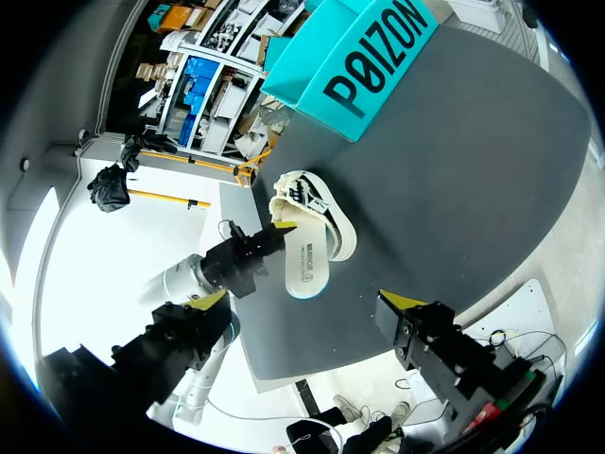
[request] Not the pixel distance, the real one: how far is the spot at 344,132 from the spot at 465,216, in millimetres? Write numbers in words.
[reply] two hundred sixty-one millimetres
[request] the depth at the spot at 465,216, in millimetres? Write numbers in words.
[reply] two hundred two millimetres
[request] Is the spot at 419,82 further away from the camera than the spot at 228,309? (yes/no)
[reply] yes
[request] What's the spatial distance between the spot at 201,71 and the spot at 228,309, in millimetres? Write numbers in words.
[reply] two thousand three hundred seventeen millimetres
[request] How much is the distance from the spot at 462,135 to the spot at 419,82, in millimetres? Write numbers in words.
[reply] one hundred forty-six millimetres
